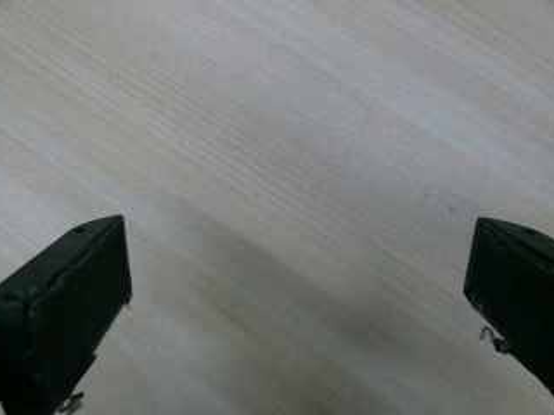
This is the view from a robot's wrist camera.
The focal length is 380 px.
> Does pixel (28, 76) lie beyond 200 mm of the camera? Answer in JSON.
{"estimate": false}
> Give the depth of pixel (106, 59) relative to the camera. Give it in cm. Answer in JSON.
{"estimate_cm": 13.5}
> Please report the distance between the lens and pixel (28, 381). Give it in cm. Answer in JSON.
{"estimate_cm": 5.7}
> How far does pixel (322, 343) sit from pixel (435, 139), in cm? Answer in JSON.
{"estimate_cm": 7.8}
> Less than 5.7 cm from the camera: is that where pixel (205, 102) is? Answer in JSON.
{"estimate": false}
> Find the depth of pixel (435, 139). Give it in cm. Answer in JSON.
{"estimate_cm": 12.9}
